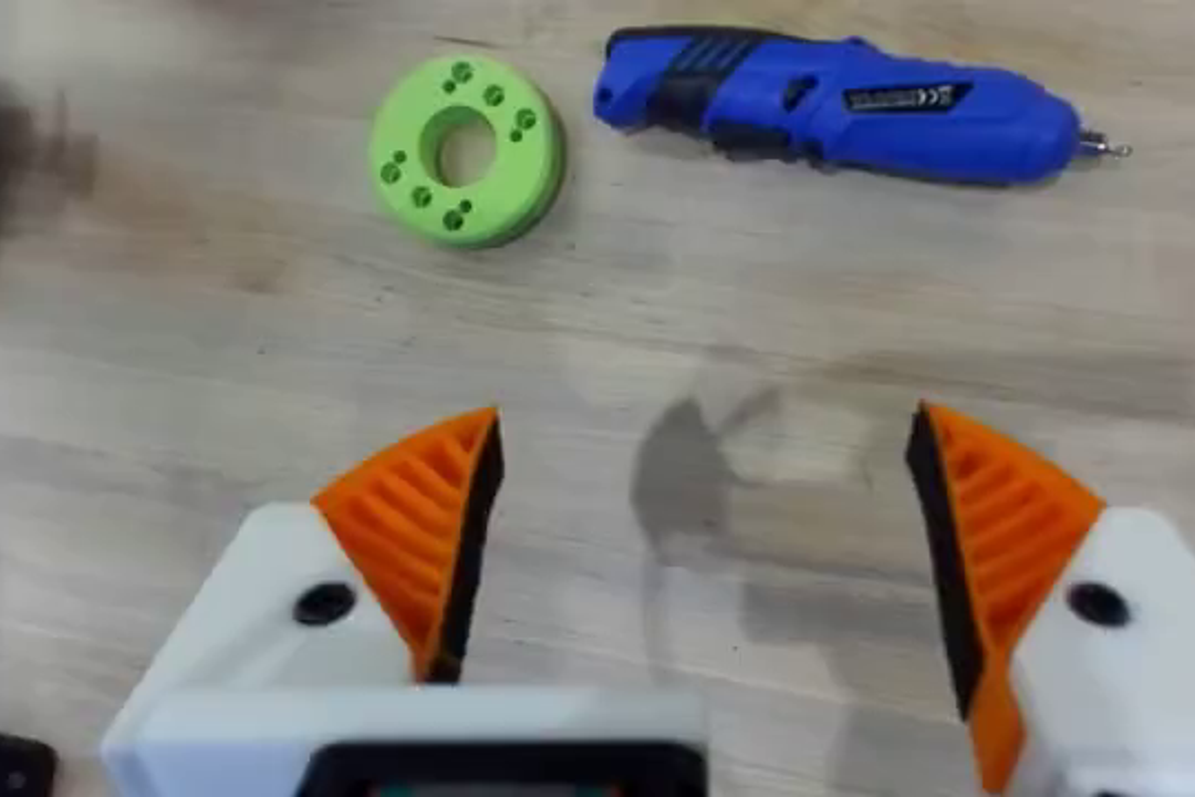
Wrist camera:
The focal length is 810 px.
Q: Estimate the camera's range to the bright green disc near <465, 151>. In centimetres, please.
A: Approximately 39.1 centimetres.
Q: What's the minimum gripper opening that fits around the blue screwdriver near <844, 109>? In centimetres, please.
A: Approximately 5.1 centimetres.
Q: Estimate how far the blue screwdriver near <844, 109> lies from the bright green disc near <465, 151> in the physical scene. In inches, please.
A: Approximately 7.2 inches.
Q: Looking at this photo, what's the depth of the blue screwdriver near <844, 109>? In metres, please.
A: Approximately 0.330 metres.
